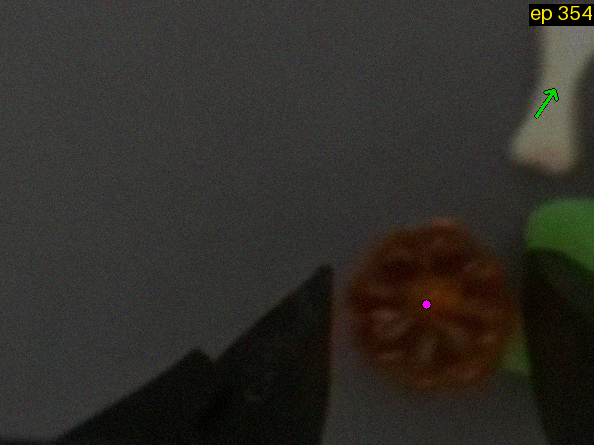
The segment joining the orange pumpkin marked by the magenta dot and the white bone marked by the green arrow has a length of 3.6 cm.
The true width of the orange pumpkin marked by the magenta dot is 2.3 cm.
